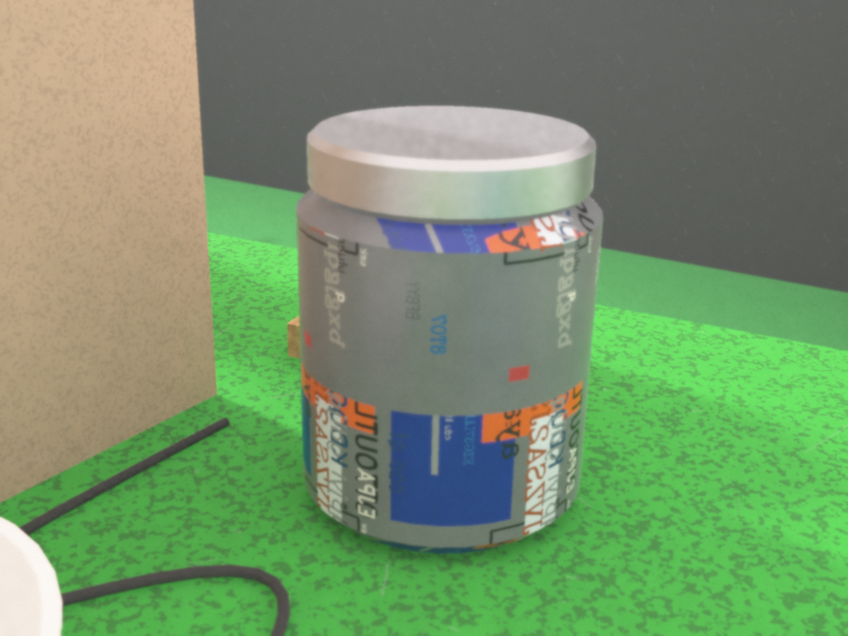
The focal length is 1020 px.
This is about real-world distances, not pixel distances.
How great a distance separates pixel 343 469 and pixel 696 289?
298.1 cm

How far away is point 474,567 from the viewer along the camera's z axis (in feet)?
0.856

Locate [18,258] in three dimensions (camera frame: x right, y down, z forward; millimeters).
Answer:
(-108, -16, 273)

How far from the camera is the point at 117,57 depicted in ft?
0.936

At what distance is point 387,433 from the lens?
25.0cm

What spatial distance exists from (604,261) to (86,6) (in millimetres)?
3158

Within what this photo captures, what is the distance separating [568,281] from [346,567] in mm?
92

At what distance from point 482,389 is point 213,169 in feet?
13.765

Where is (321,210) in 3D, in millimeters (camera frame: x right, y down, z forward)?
(-25, -26, 248)

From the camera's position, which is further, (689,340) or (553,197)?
(689,340)

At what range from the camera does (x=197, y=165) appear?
0.320 m

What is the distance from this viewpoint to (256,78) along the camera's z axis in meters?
4.024

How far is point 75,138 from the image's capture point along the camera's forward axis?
27.9cm

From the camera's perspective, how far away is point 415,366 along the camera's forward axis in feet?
0.790

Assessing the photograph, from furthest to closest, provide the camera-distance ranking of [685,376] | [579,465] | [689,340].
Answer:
1. [689,340]
2. [685,376]
3. [579,465]

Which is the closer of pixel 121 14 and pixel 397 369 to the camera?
pixel 397 369

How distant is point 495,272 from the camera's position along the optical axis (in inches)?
9.17
